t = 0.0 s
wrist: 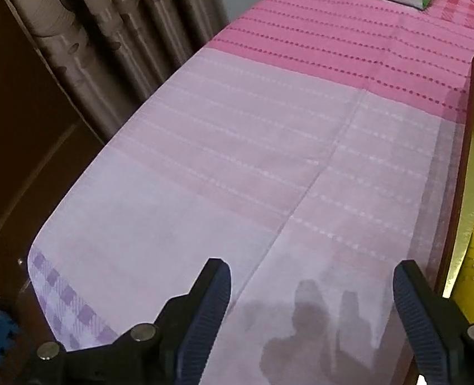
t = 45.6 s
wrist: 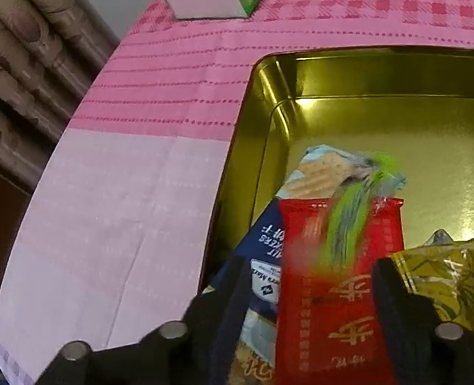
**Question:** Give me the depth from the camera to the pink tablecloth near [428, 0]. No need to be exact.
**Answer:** ~9 inches

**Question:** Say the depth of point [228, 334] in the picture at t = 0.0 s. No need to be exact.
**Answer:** ~7 inches

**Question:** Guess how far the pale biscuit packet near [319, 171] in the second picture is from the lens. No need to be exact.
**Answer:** ~7 inches

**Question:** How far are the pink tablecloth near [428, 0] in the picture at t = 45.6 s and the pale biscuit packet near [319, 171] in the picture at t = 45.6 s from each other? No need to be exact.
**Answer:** ~8 inches

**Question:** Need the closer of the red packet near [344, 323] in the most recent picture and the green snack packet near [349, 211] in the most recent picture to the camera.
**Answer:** The red packet

